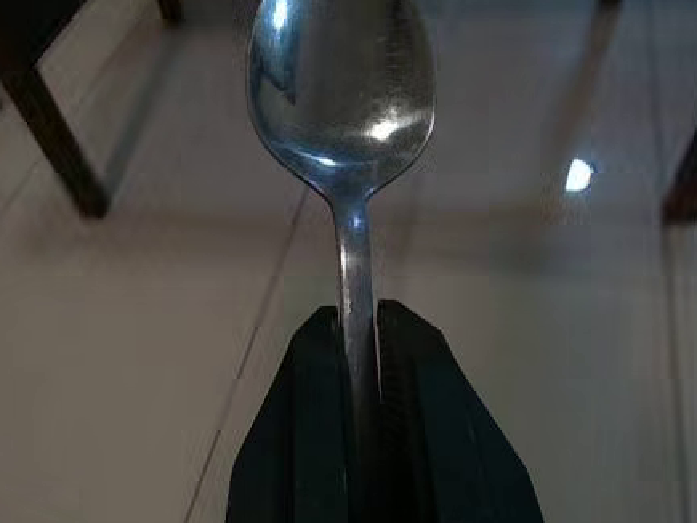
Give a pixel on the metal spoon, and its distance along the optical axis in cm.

(340,64), 12 centimeters

